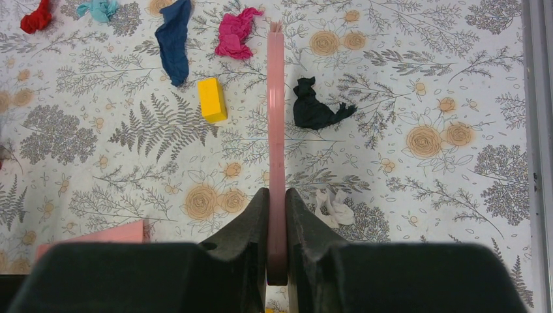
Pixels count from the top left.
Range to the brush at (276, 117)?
15.2 centimeters

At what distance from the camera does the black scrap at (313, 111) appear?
34.9 centimeters

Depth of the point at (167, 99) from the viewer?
39.0 centimeters

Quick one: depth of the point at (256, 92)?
37.6 centimeters

